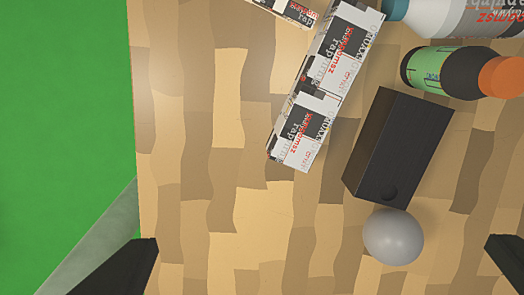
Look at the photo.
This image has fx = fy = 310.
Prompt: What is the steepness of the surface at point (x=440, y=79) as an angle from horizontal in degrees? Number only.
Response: 90

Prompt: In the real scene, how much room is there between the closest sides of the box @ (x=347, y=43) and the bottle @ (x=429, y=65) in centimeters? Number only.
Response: 5

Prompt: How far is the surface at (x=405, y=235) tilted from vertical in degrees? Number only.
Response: 56

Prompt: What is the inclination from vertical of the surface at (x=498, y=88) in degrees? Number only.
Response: 90

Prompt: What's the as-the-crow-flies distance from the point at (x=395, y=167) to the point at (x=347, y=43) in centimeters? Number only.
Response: 14

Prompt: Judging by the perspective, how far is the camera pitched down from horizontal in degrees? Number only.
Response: 72

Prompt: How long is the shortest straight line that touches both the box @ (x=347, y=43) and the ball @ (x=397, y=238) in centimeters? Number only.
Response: 10

